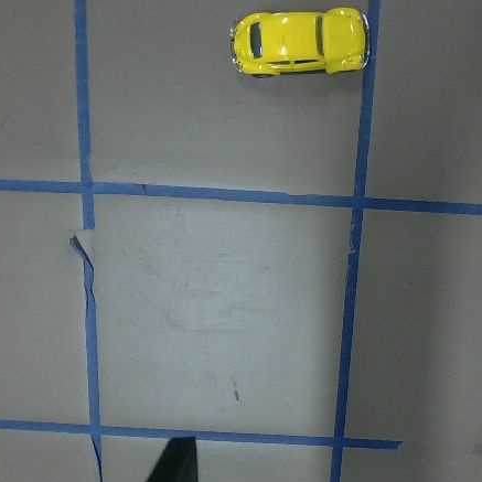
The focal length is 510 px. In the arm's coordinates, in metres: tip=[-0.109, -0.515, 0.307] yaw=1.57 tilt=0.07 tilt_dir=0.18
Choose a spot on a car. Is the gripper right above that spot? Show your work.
Car: at (274, 44)
Where the gripper would land: (321, 268)
Offset right in the image ≈ -0.035 m
Offset up in the image ≈ 0.186 m
Image right, in the arm's axes = (cos(yaw), sin(yaw)) = (cos(1.57), sin(1.57)) = (0.001, 1.000)
Image up, in the arm's axes = (-sin(yaw), cos(yaw)) = (-1.000, 0.001)
Move = offset right * image right + offset up * image up = -0.035 * (0.001, 1.000) + 0.186 * (-1.000, 0.001) = (-0.186, -0.035) m
Target = tip + move = (-0.109, -0.515) + (-0.186, -0.035) = (-0.295, -0.550) m
Length of the move = sqrt((-0.186)^2 + (-0.035)^2) = 0.189 m
Lined up (within 0.02 m)? 0.189 >= 0.02, so no
